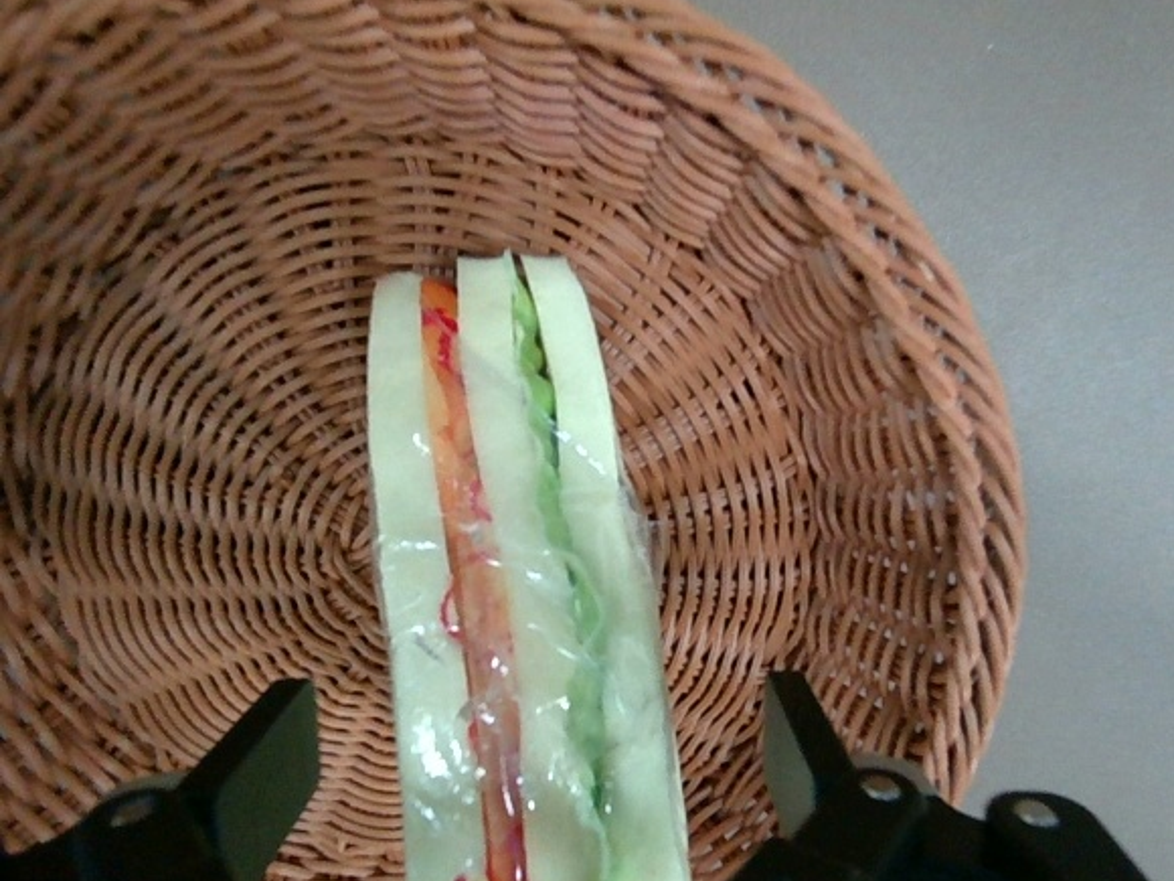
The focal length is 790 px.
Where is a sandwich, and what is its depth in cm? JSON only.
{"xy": [509, 602], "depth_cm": 13.8}
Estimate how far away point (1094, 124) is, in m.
0.209
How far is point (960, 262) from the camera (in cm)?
21.7
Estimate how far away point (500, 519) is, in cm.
14.7
